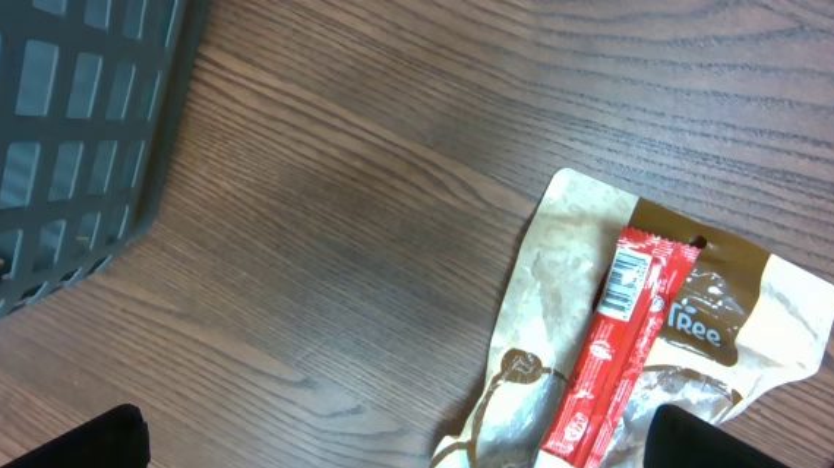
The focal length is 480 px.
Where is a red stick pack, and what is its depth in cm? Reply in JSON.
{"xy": [651, 268], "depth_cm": 21.6}
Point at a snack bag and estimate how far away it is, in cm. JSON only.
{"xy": [748, 315], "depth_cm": 22.8}
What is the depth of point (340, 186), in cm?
27.7
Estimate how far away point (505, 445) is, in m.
0.28
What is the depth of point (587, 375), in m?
0.24
